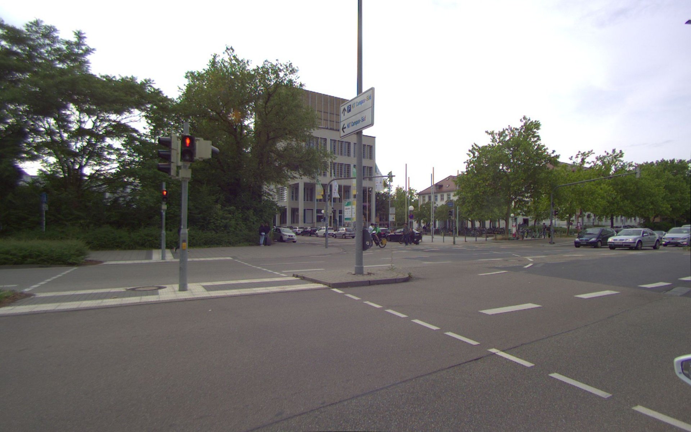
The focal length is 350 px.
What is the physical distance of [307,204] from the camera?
2781 inches

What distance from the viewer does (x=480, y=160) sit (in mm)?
37718

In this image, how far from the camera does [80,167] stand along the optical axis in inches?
896

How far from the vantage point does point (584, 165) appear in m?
46.9

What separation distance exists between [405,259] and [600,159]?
55639 millimetres

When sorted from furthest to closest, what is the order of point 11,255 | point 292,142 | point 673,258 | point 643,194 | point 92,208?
point 643,194 > point 292,142 > point 92,208 > point 673,258 > point 11,255

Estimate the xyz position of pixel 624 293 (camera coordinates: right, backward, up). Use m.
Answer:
(5.64, -7.21, -1.47)

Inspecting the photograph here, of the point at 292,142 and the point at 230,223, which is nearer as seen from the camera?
the point at 230,223

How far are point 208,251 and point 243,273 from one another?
31.7 feet

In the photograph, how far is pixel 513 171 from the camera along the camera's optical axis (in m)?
34.5

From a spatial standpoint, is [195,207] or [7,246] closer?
[7,246]

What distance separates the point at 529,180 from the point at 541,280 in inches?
1247

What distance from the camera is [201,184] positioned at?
2885 centimetres

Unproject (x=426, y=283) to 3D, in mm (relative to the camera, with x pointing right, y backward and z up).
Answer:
(1826, -8239, -1442)

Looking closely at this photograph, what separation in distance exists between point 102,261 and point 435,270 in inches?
511

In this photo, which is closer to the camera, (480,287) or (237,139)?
(480,287)

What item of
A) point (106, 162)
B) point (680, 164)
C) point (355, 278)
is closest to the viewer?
point (355, 278)

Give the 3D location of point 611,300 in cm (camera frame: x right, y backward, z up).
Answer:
(491, -660, -147)

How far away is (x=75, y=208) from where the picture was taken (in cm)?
2099

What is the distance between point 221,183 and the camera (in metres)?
31.4

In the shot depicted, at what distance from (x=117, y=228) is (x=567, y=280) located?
22.7 metres

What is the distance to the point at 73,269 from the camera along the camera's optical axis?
11.3 meters

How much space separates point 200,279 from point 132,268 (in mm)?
4742
